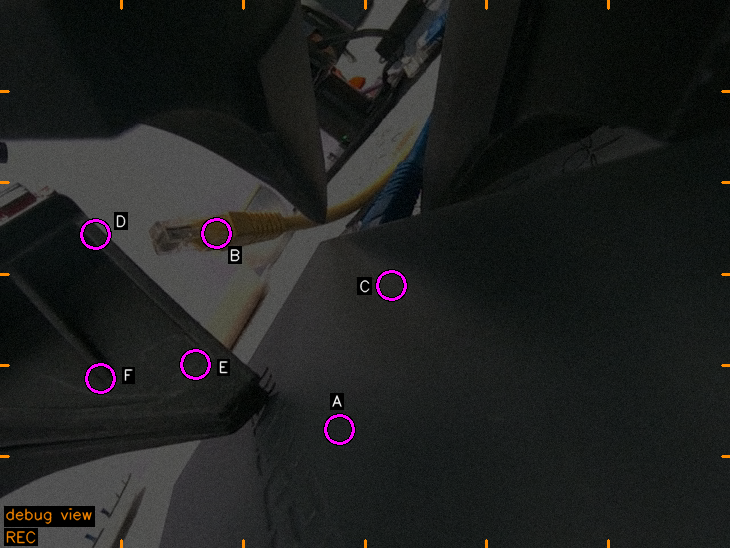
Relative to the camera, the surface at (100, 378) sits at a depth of 11.0 cm.
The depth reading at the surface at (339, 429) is 7.1 cm.
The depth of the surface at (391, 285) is 9.1 cm.
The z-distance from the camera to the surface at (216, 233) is 13.6 cm.
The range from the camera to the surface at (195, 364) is 10.8 cm.
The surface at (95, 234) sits 12.8 cm from the camera.
